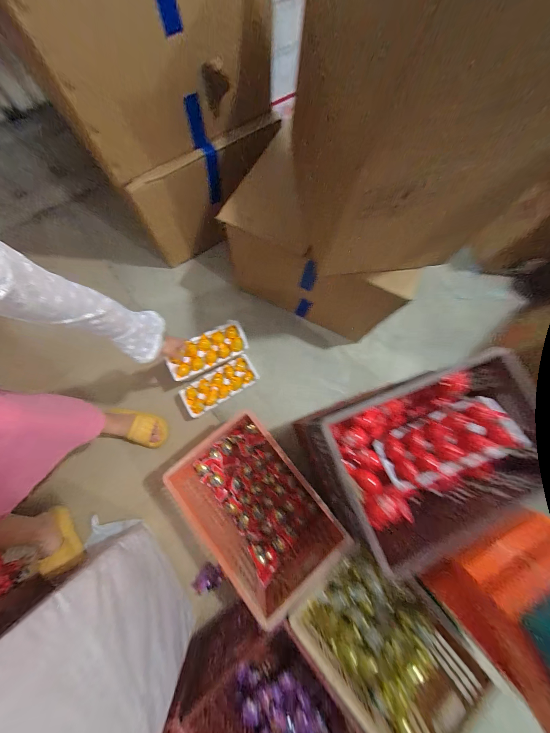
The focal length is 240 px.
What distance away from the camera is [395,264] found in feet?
2.225

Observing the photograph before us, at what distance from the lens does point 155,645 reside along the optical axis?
58.0 cm

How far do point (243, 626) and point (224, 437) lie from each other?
1.910 ft

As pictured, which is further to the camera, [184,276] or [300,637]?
[184,276]

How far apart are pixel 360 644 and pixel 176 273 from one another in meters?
1.491

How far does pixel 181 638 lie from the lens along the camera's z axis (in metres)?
0.685

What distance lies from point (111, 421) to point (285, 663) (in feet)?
3.189

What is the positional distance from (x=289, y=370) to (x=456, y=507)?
0.663m

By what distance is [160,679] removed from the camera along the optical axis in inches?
21.60

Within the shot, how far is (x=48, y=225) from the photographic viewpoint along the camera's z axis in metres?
1.080

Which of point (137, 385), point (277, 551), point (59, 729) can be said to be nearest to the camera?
point (59, 729)

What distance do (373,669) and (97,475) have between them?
104.1 centimetres

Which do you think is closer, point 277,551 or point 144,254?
point 277,551

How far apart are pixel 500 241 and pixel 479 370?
806 millimetres

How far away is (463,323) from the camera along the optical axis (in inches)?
45.96

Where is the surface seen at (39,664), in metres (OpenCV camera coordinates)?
(-0.391, 0.495, 0.394)

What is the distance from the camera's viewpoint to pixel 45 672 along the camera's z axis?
0.393 m

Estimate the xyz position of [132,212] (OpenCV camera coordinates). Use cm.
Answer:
(-67.2, -72.6, 111.7)

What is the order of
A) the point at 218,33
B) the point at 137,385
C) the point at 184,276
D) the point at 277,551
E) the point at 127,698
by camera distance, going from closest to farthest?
the point at 127,698
the point at 218,33
the point at 277,551
the point at 137,385
the point at 184,276

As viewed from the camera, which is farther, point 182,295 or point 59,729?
point 182,295

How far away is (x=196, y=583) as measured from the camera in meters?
0.794

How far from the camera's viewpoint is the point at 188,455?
68.1 centimetres

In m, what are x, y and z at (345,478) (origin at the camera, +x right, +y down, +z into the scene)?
(0.140, 0.222, 0.470)
